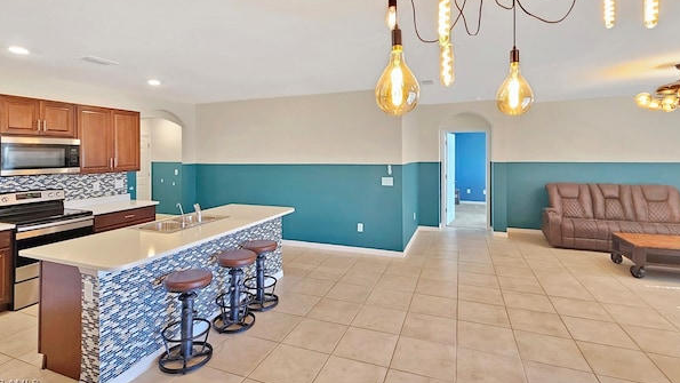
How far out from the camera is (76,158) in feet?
13.1

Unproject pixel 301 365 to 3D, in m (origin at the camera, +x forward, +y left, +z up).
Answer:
(2.43, 0.28, -1.25)

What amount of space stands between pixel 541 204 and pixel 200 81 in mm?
6141

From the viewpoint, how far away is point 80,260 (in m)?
2.03

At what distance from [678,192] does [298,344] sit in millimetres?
6431

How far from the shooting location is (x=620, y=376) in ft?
7.51

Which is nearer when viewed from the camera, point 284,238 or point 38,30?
point 38,30

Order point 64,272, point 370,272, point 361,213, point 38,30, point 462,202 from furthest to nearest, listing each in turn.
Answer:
1. point 462,202
2. point 361,213
3. point 370,272
4. point 38,30
5. point 64,272

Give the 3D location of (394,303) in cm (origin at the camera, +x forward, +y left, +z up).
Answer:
(345, -56, -114)

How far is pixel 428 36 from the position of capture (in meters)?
2.79

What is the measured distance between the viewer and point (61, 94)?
13.6ft

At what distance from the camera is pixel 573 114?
600 centimetres

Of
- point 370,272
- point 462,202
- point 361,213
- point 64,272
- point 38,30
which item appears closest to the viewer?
point 64,272

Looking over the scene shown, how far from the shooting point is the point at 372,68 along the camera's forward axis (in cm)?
375

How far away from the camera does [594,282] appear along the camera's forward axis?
156 inches

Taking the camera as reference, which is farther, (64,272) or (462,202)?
(462,202)

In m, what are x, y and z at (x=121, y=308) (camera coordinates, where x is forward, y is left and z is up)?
(2.21, 1.43, -0.76)

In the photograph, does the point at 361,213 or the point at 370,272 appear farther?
the point at 361,213

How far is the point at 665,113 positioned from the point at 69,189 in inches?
354

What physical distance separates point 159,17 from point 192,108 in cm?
400

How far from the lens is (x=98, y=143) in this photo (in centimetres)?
427

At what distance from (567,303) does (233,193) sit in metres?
5.09

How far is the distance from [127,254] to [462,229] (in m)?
6.14
